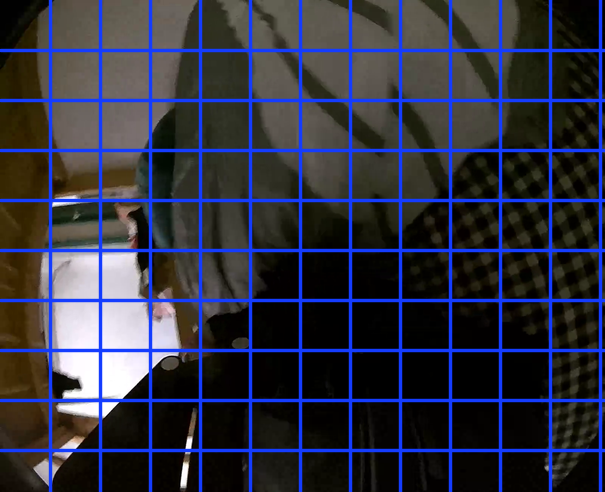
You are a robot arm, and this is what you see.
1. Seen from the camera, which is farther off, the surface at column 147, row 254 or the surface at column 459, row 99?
The surface at column 147, row 254
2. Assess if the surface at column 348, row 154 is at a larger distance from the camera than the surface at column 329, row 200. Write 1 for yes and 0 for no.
0
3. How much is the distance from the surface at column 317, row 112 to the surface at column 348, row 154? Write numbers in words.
Three centimetres
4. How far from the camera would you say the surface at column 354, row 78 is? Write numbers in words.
Ten centimetres
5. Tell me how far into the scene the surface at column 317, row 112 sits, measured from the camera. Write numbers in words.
Twelve centimetres
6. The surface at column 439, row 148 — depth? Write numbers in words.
Twelve centimetres
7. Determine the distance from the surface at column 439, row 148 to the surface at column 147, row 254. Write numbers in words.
One hundred twenty-one centimetres
